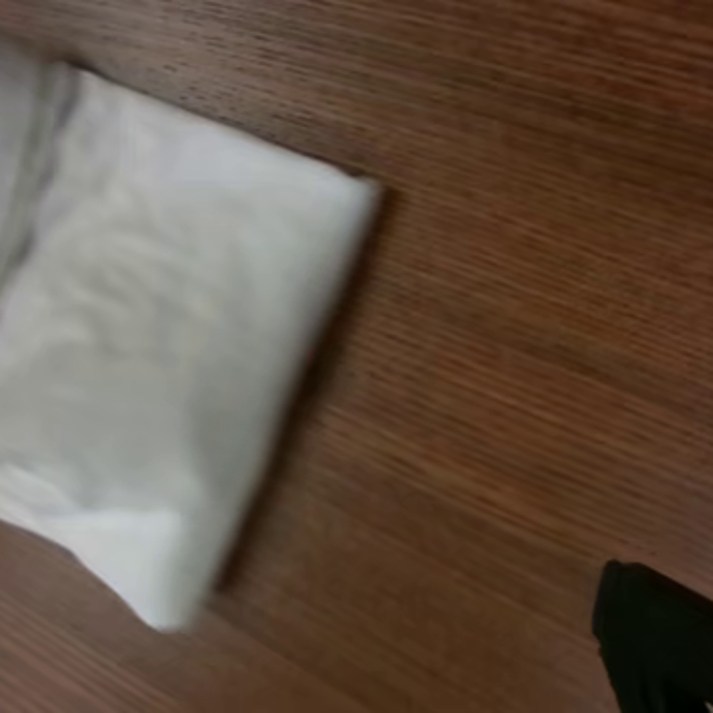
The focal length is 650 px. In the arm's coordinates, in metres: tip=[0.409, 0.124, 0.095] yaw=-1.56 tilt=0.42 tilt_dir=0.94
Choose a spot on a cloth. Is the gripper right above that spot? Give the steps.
Cloth: at (10, 268)
Going straight down, the gripper lands at: (419, 411)
Offset right in the picture ~ -0.155 m
Offset up in the picture ~ 0.040 m
Picture right, in the arm's axes = (cos(yaw), sin(yaw)) = (cos(-1.56), sin(-1.56)) = (0.011, -1.000)
Picture up, in the arm's axes = (-sin(yaw), cos(yaw)) = (1.000, 0.011)
Move = offset right * picture right + offset up * picture up = -0.155 * (0.011, -1.000) + 0.040 * (1.000, 0.011) = (0.038, 0.155) m
Goal = tip + move = (0.409, 0.124) + (0.038, 0.155) = (0.447, 0.279) m
Distance to move = sqrt(0.038**2 + 0.155**2) = 0.160 m
Lined up (within 0.02 m)? 0.160 >= 0.02, so no
